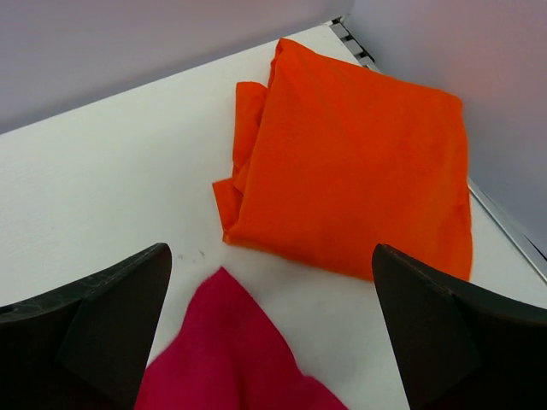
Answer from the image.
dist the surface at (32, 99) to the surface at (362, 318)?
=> Roughly 0.327 metres
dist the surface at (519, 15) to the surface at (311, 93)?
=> Roughly 0.184 metres
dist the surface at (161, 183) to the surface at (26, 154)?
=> Roughly 0.111 metres
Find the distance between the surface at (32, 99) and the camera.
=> Roughly 0.277 metres
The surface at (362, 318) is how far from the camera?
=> Roughly 0.273 metres
